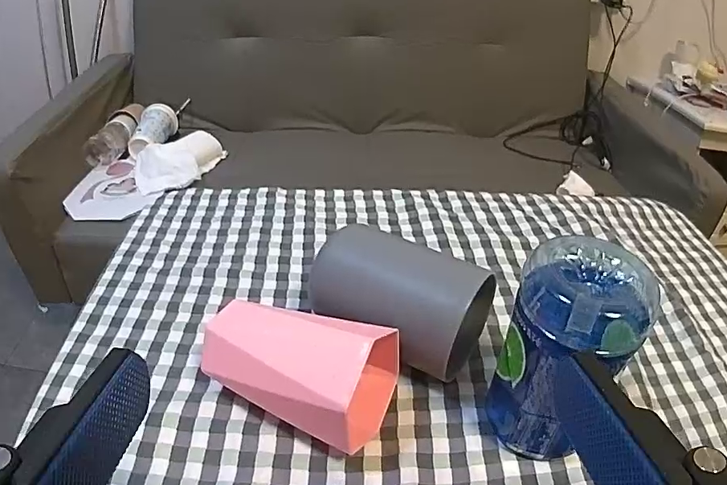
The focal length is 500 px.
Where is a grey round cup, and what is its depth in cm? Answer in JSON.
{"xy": [370, 274], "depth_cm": 28.6}
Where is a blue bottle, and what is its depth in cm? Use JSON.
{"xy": [585, 293], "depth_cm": 20.4}
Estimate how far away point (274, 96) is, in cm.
116.4
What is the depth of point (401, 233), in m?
0.435
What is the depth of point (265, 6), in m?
1.101
